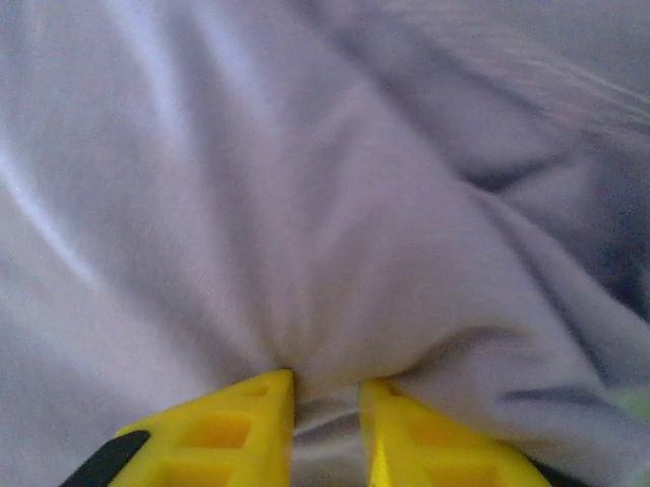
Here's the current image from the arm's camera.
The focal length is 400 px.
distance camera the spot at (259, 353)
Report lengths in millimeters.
Approx. 101 millimetres
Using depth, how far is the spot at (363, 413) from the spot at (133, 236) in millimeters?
Approx. 74 millimetres
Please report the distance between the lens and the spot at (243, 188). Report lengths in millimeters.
Approx. 87 millimetres
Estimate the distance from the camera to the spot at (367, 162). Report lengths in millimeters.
Approx. 75 millimetres
